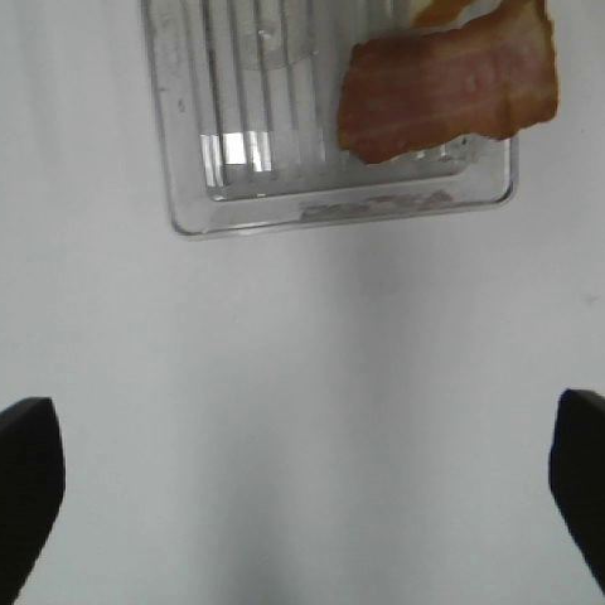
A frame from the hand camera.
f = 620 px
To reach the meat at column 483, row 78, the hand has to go right.
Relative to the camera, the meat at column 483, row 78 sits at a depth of 10 inches.
